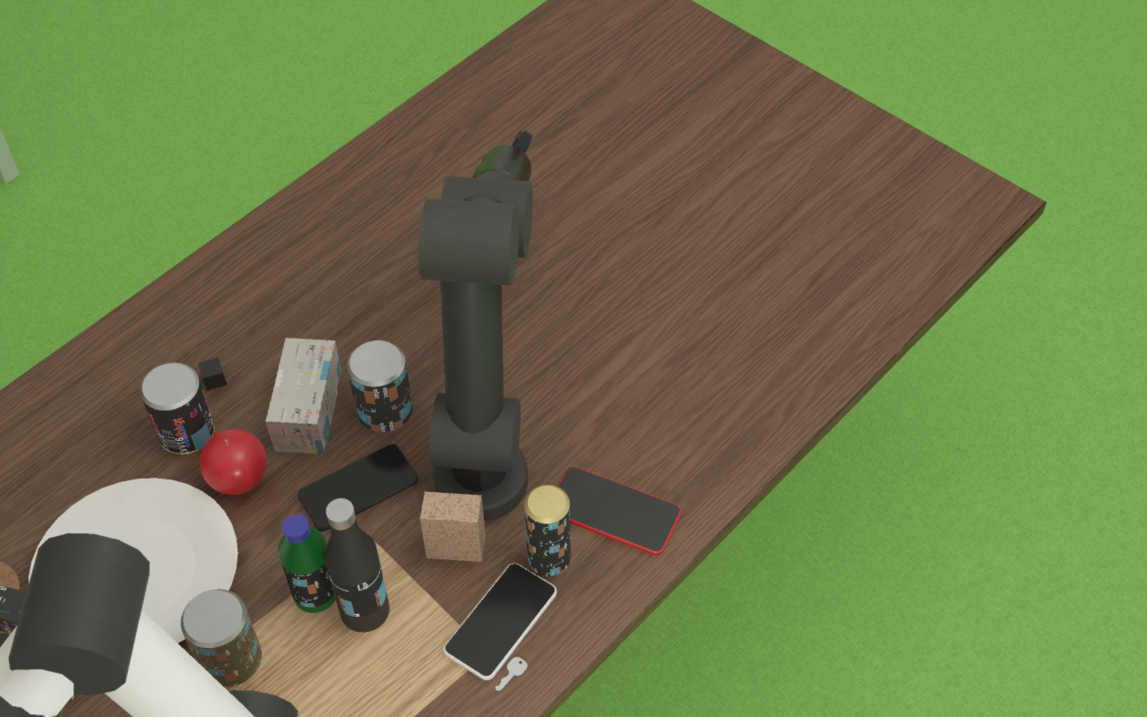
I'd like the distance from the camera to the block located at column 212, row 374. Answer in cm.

201 centimetres from the camera.

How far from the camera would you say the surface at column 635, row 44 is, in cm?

The camera is 244 centimetres from the surface at column 635, row 44.

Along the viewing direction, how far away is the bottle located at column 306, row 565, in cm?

Maybe 174 centimetres.

